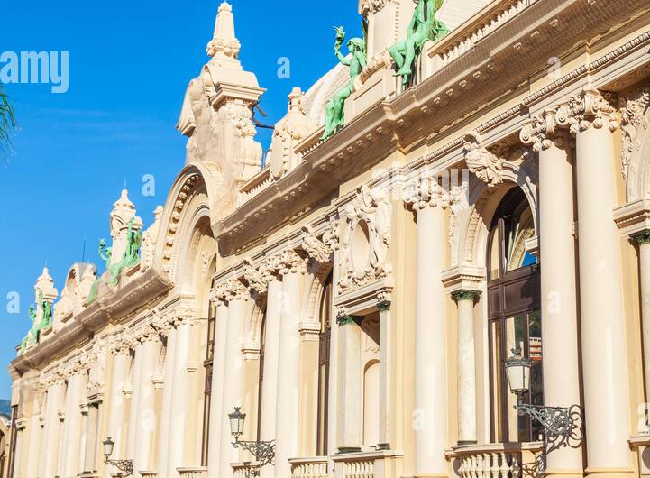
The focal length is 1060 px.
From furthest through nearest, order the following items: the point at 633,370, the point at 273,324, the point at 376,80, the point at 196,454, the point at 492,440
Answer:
the point at 196,454 → the point at 273,324 → the point at 376,80 → the point at 492,440 → the point at 633,370

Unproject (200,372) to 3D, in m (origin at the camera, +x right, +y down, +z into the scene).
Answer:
(-4.12, 4.43, 35.94)

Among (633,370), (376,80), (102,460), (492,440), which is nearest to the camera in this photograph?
(633,370)

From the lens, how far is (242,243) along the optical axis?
32.5 metres

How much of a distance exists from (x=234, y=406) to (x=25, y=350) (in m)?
36.8

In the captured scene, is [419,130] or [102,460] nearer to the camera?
[419,130]

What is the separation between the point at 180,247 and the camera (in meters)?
37.7

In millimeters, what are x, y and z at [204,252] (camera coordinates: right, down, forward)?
(-4165, 450, 37374)

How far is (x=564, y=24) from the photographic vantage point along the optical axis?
698 inches

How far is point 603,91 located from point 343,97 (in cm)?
1017

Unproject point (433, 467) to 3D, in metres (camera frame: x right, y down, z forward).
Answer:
(2.09, 4.41, 20.39)

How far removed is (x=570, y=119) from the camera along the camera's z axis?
1763 cm

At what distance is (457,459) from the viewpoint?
1988cm

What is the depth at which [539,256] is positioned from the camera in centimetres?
1875

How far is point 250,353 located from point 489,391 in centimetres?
1233

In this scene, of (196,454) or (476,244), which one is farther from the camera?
(196,454)

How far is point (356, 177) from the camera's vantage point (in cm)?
2480

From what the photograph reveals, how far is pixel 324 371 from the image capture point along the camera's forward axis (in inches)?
1081

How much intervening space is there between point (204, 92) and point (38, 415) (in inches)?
1209

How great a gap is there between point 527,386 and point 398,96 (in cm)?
808

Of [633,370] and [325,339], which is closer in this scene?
[633,370]

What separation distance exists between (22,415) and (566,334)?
53.3 meters

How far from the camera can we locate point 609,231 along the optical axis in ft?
54.9
